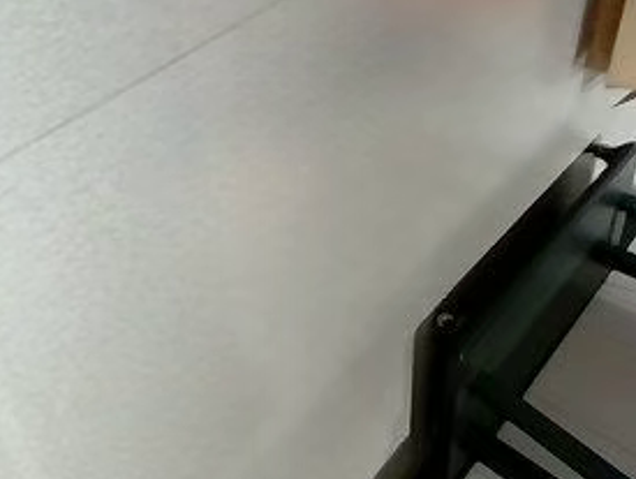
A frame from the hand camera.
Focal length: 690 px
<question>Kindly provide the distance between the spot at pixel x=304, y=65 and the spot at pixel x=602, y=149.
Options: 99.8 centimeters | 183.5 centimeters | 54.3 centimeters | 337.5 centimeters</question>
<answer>99.8 centimeters</answer>
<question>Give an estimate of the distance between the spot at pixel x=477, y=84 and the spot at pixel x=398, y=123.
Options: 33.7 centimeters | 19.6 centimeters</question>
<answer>19.6 centimeters</answer>
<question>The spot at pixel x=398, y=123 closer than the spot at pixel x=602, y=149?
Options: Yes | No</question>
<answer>Yes</answer>
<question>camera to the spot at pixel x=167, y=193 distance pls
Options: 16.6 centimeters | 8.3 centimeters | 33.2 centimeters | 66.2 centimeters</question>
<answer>66.2 centimeters</answer>
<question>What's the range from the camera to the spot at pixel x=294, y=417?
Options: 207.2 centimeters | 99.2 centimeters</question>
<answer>99.2 centimeters</answer>
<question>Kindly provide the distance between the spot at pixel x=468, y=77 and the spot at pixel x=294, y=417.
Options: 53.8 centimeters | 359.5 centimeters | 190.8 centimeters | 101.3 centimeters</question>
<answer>53.8 centimeters</answer>
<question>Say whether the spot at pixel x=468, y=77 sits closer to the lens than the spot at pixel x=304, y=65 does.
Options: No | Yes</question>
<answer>No</answer>
